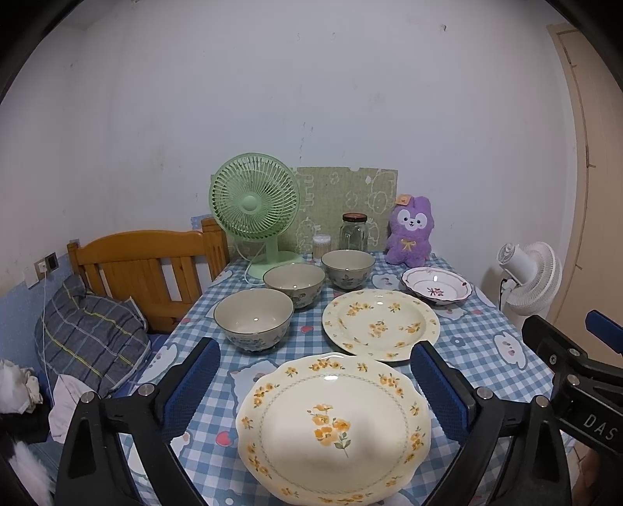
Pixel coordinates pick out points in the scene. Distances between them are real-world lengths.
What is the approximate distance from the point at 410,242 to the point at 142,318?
3.473 feet

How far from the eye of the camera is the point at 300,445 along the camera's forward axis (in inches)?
8.41

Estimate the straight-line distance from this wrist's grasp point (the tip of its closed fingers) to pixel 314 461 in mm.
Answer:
177

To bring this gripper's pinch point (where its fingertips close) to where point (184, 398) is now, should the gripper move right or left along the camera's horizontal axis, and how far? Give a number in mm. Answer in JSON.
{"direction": "left", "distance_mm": 48}

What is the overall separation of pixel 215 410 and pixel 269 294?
21.5 cm

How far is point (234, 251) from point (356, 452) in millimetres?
712

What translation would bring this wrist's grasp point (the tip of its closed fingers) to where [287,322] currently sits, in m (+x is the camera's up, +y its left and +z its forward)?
(-0.036, 0.038, 0.205)

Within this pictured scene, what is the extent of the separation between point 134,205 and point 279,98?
2.138ft

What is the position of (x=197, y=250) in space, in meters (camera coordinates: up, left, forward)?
(0.073, 0.394, 0.743)

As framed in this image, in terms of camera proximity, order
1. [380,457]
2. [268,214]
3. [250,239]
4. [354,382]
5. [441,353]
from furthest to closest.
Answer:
1. [250,239]
2. [268,214]
3. [441,353]
4. [354,382]
5. [380,457]

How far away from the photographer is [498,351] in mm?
315

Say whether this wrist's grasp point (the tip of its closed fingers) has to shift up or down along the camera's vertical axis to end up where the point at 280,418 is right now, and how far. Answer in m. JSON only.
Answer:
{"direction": "down", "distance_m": 0.139}

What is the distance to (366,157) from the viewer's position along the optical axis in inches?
25.84

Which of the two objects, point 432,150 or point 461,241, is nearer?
point 432,150

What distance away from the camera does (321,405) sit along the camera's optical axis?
0.873ft

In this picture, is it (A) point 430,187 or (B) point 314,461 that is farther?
(A) point 430,187

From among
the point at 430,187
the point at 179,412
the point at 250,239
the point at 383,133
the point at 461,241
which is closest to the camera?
the point at 179,412

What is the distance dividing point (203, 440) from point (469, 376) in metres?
0.382

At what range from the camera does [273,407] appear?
0.256m

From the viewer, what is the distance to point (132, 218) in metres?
0.720

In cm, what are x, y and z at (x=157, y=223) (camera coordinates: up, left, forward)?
(18.1, 57.9, 73.3)

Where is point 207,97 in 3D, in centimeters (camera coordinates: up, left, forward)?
(56.6, 34.4, 56.2)

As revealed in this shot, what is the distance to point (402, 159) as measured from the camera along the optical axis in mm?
653

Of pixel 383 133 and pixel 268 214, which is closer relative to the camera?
pixel 268 214

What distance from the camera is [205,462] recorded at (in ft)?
0.606

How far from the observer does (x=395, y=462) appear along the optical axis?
0.583ft

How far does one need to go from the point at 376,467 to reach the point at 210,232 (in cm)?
74.0
